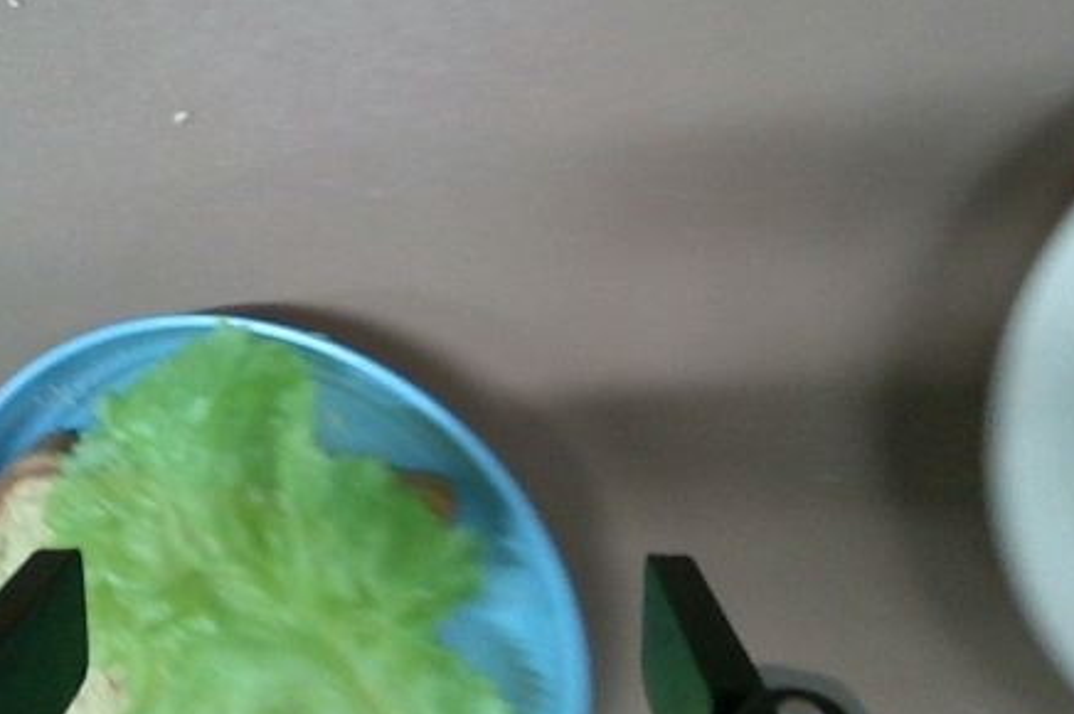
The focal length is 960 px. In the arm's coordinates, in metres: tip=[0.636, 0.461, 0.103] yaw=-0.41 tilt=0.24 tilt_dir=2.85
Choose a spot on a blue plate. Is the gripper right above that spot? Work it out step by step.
Blue plate: pixel (520, 633)
Spot straight below the gripper: (462, 427)
Offset right in the picture ~ 0.013 m
Offset up in the picture ~ -0.062 m
Picture right, in the arm's axes = (cos(yaw), sin(yaw)) = (cos(-0.41), sin(-0.41)) = (0.917, -0.399)
Picture up, in the arm's axes = (-sin(yaw), cos(yaw)) = (0.399, 0.917)
Move = offset right * picture right + offset up * picture up = 0.013 * (0.917, -0.399) + (-0.062) * (0.399, 0.917) = (-0.013, -0.062) m
New position = tip + move = (0.636, 0.461) + (-0.013, -0.062) = (0.623, 0.399) m
Distance to move = sqrt((-0.013)**2 + (-0.062)**2) = 0.063 m
Lined up (within 0.02 m)? 0.063 >= 0.02, so no
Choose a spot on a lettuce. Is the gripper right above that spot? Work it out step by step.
Lettuce: pixel (274, 584)
Spot straight below the gripper: (462, 427)
Offset right in the picture ~ -0.049 m
Offset up in the picture ~ -0.043 m
Picture right, in the arm's axes = (cos(yaw), sin(yaw)) = (cos(-0.41), sin(-0.41)) = (0.917, -0.399)
Picture up, in the arm's axes = (-sin(yaw), cos(yaw)) = (0.399, 0.917)
Move = offset right * picture right + offset up * picture up = -0.049 * (0.917, -0.399) + (-0.043) * (0.399, 0.917) = (-0.062, -0.020) m
New position = tip + move = (0.636, 0.461) + (-0.062, -0.020) = (0.574, 0.441) m
Distance to move = sqrt((-0.062)**2 + (-0.020)**2) = 0.065 m
Lined up (within 0.02 m)? 0.065 >= 0.02, so no
